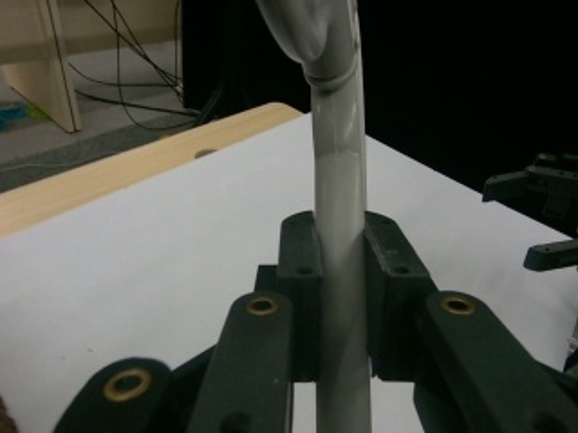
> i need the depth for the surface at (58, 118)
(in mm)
About 1736 mm.
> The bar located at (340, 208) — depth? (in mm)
It's about 100 mm away.
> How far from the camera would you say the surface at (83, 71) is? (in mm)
Around 2118 mm.
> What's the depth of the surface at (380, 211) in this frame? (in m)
The depth is 0.53 m.
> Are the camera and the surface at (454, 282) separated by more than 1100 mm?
Nope.
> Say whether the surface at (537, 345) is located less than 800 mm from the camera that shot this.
Yep.
